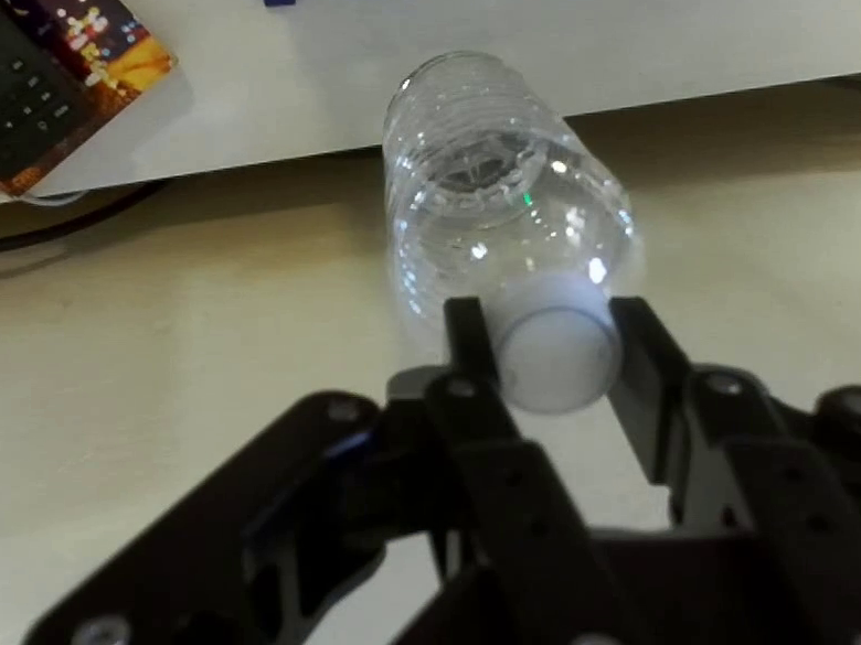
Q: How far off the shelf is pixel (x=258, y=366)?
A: 116 millimetres.
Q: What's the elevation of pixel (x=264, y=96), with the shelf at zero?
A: 0 millimetres.
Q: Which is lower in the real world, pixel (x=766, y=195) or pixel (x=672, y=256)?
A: Pixel (x=766, y=195).
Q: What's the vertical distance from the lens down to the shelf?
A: 420 millimetres.
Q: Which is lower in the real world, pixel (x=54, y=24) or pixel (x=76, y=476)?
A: Pixel (x=54, y=24).
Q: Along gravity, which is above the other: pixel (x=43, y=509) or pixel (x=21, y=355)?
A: Pixel (x=43, y=509).
